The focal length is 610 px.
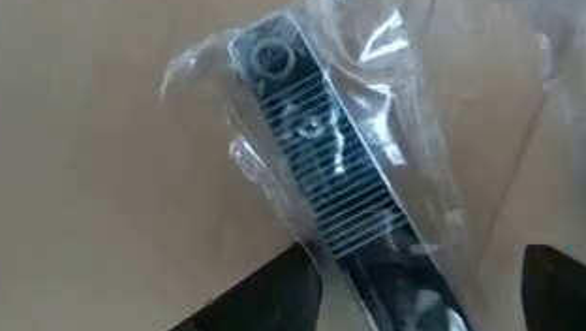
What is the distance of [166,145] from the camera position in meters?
0.10

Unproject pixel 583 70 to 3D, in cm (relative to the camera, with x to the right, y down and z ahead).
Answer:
(4.7, -1.5, 9.4)

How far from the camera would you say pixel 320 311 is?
0.10 meters

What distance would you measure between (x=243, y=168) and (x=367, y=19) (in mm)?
30

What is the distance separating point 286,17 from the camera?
91 mm

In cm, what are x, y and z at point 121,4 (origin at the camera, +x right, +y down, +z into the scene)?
(-2.4, -2.3, 8.9)

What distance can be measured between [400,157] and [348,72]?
0.64 inches

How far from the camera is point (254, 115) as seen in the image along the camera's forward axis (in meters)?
0.10

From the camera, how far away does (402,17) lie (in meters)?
0.09

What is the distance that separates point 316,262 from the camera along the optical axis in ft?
0.34

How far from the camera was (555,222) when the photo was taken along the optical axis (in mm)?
103

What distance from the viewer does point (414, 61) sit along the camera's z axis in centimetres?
9.3

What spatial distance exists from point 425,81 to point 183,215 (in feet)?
0.14

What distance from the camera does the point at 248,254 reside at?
10.2 centimetres

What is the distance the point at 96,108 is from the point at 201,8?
0.071 feet

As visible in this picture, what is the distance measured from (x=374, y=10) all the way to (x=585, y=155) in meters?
0.04

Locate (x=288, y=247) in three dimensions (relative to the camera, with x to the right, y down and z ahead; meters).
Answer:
(-0.001, 0.014, 0.102)

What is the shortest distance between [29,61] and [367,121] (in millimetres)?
50
